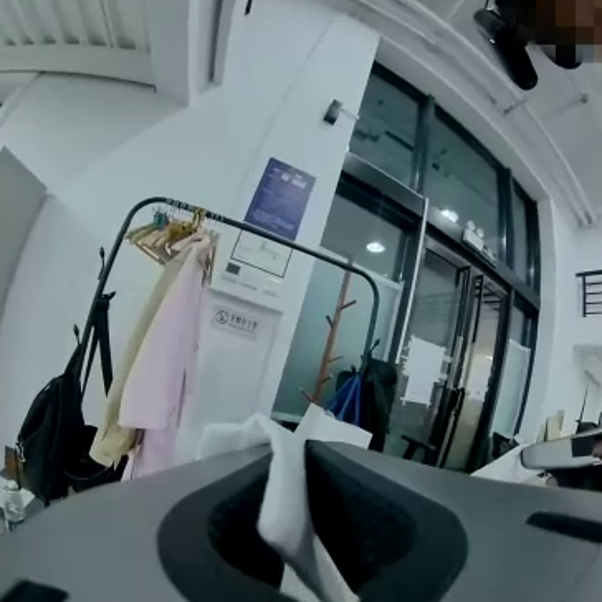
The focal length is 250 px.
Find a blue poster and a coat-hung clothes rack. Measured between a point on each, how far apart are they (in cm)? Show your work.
Blue poster: pixel (280, 202), depth ≈ 131.3 cm
Coat-hung clothes rack: pixel (361, 272), depth ≈ 102.4 cm
Difference in the image plane ≈ 58.2 cm
Depth difference = 131.3 − 102.4 = 28.9 cm
Distance = √(difference in the image plane² + depth difference²) = √(58.2² + 28.9²) = 65.0 cm
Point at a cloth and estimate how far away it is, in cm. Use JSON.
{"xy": [159, 384], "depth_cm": 54.5}
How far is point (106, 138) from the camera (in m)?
1.007
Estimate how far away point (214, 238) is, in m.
0.799
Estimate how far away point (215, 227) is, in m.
1.193
